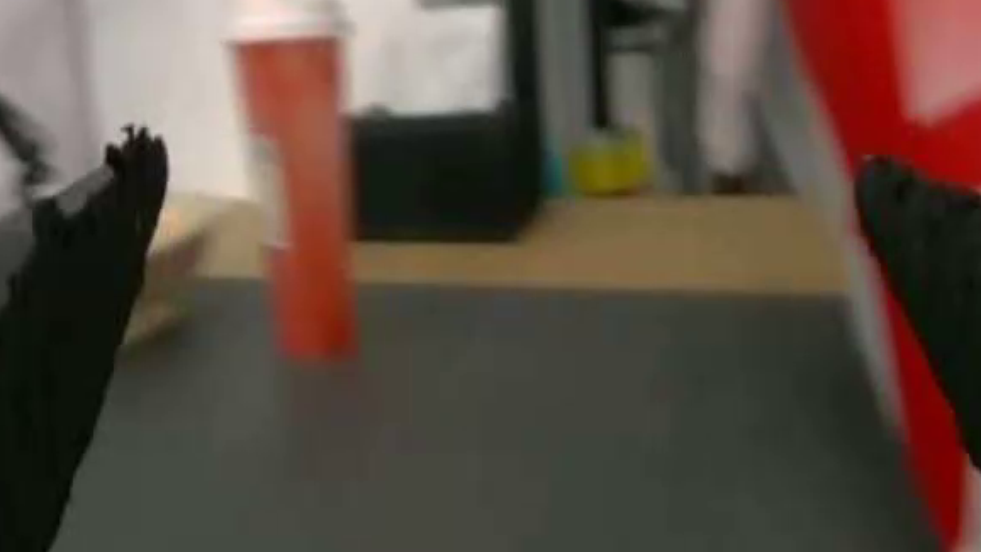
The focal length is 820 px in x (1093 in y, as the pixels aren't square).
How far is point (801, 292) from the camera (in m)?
0.627
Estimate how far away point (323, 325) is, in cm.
58.2
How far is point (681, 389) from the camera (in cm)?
50.7
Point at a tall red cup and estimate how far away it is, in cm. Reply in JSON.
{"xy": [289, 38], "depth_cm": 53.8}
